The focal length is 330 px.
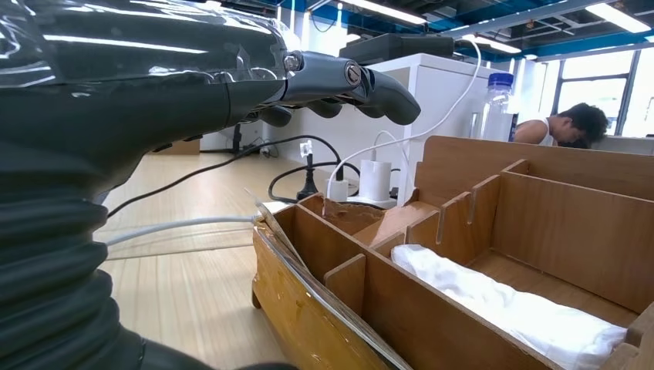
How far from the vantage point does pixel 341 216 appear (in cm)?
28.5

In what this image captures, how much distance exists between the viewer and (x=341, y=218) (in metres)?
0.285

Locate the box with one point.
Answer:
(463, 254)

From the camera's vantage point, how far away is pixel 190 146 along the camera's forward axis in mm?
1340
